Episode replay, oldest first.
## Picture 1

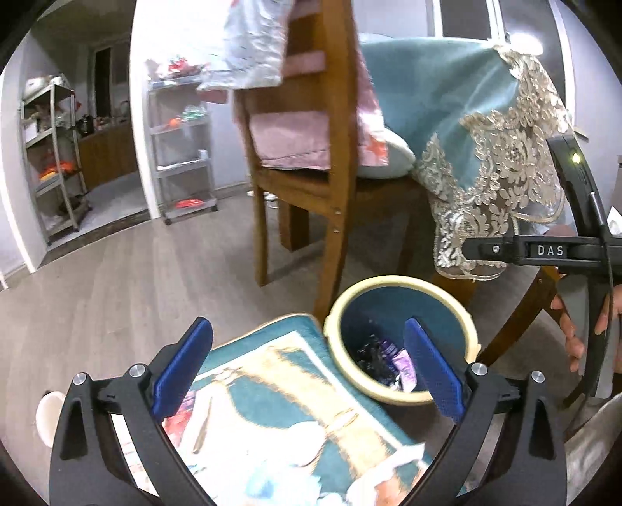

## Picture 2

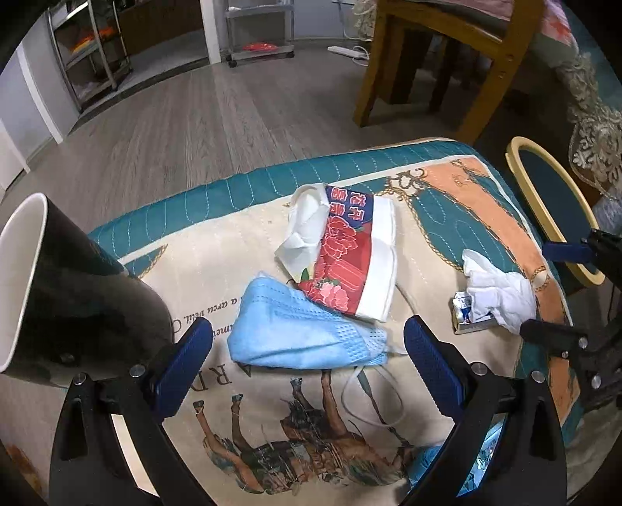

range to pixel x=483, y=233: 18.0 centimetres.
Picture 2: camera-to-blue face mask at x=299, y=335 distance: 11.3 centimetres.
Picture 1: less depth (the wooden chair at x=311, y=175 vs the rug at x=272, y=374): The rug.
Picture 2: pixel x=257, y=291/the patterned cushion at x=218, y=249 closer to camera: Pixel x=257, y=291.
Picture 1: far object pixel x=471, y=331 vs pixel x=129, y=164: Pixel x=129, y=164.
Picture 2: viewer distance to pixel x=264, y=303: 11.8 centimetres.
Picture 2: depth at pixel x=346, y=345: 11.5 centimetres.
